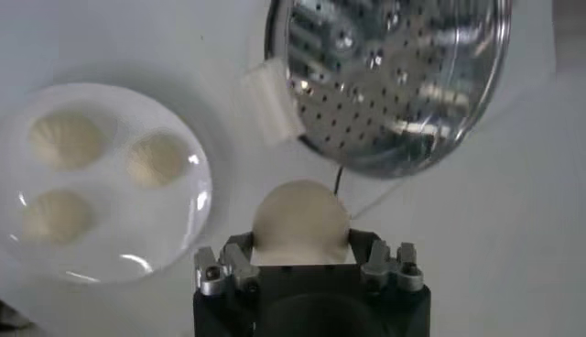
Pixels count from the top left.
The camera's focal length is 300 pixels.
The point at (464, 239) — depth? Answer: Approx. 77.5 centimeters
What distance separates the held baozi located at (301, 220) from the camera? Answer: Approx. 22.3 centimeters
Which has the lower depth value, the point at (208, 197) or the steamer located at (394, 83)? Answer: The steamer located at (394, 83)
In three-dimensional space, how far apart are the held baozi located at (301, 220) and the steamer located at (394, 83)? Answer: Approx. 29.0 centimeters
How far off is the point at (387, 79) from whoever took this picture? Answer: Approx. 41.8 centimeters
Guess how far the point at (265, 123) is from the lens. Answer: Approx. 33.4 centimeters
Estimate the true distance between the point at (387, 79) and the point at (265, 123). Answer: Approx. 19.7 centimeters
